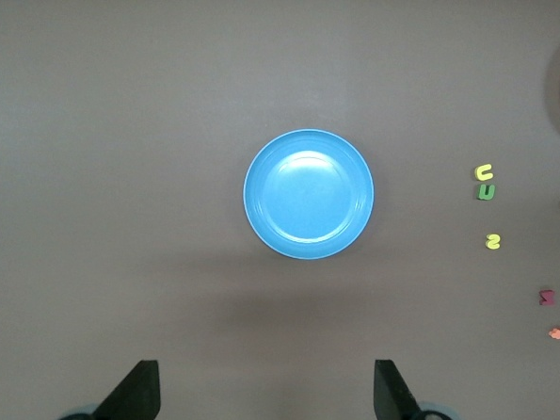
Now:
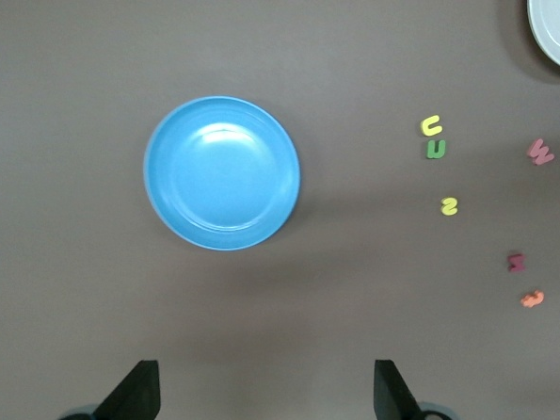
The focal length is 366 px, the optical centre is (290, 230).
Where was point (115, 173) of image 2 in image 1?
[214, 183]
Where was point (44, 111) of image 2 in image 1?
[166, 126]
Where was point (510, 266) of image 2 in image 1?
[542, 299]
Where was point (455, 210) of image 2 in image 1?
[497, 245]
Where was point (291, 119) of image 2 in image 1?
[369, 154]
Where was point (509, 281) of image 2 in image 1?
[540, 313]
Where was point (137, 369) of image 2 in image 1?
on the gripper
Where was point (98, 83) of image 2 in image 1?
[215, 108]
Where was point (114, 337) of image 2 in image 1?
[186, 328]
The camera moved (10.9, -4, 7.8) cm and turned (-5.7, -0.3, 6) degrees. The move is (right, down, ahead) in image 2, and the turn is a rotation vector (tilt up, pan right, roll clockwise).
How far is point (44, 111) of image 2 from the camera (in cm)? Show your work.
In image 1: (166, 126)
Lens distortion: small
With the camera's turn undone = (166, 126) rotated by (5.7, 0.3, -6) degrees = (152, 100)
Shift in x = 152 - 44 = 108 px
Pixels from centre = 152 - 290 = -138 px
Depth = (focal length * move right - pixels from centre * move ahead) / shift = (366 * 10.9 - (-138) * 7.8) / 108 = (3989.4 - (-1076.4)) / 108 = 5065.8 / 108 = 46.9 cm
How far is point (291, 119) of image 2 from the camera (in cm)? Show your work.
In image 1: (369, 154)
Lens distortion: small
With the camera's turn undone = (369, 154) rotated by (5.7, 0.3, -6) degrees = (363, 107)
Shift in x = 363 - 291 = 72 px
Pixels from centre = 363 - 290 = 73 px
Depth = (focal length * move right - pixels from centre * move ahead) / shift = (366 * 10.9 - 73 * 7.8) / 72 = (3989.4 - 569.4) / 72 = 3420 / 72 = 47.5 cm
